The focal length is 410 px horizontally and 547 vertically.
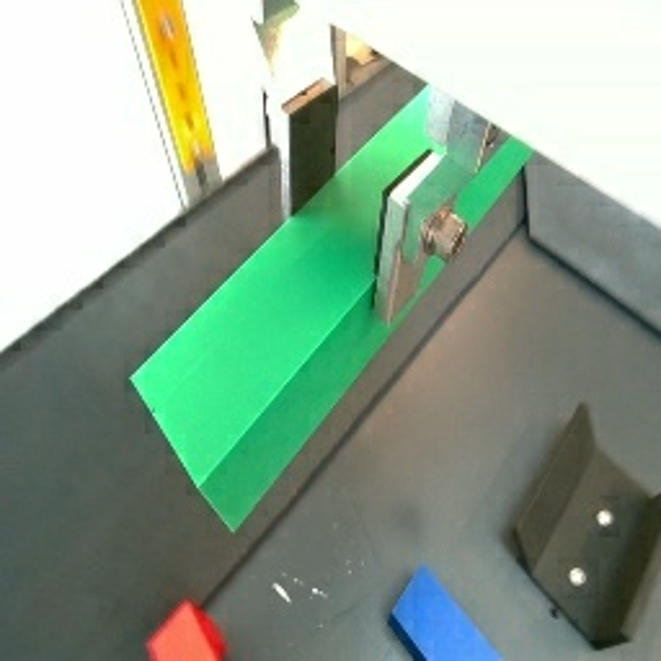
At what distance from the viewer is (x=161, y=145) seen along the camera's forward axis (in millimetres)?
371

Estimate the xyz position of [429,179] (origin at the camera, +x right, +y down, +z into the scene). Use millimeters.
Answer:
(32, -35, 121)

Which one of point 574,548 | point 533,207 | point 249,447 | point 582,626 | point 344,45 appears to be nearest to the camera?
point 249,447

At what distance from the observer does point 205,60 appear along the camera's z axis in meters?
0.34

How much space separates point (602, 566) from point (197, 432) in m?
0.36

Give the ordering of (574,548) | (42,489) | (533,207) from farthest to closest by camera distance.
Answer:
1. (533,207)
2. (574,548)
3. (42,489)

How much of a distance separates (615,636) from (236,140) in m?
0.43

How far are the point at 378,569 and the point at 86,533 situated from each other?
0.23 metres

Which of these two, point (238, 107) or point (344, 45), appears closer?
point (238, 107)

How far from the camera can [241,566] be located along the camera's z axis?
0.35 m

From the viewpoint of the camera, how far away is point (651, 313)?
0.44 meters

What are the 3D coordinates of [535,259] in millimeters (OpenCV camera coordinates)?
(263, -68, 496)

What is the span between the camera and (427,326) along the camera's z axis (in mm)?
444

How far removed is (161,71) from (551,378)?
42.5cm

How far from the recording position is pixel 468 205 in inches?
7.37

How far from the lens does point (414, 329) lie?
434 millimetres

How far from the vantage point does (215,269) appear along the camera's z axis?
1.099 feet

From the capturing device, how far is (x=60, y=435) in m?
0.28

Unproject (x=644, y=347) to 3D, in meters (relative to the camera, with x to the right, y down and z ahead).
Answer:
(0.347, 0.011, 0.432)

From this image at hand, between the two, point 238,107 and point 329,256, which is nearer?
point 329,256

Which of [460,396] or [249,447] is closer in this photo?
[249,447]

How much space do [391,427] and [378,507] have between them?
6.3cm

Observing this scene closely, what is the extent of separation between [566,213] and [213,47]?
418 mm
